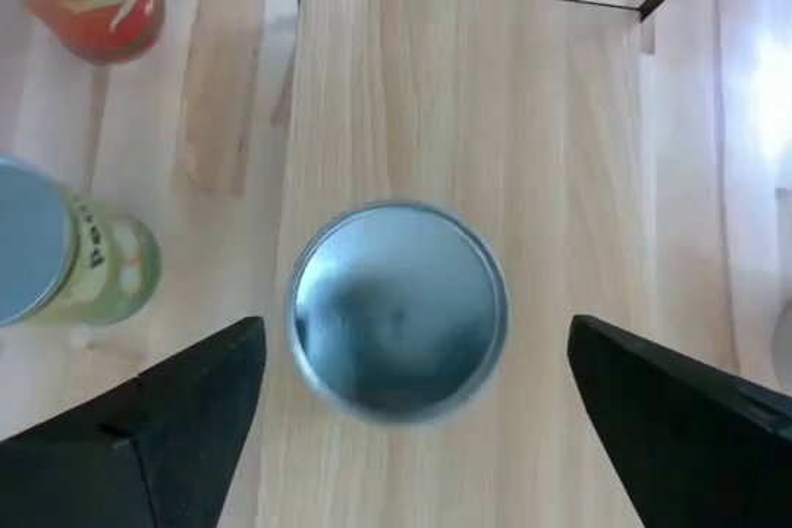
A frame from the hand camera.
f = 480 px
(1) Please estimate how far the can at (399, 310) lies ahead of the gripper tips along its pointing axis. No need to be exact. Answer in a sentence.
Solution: The gripper's remaining advance to be level with the can at (399, 310) is 4 cm.
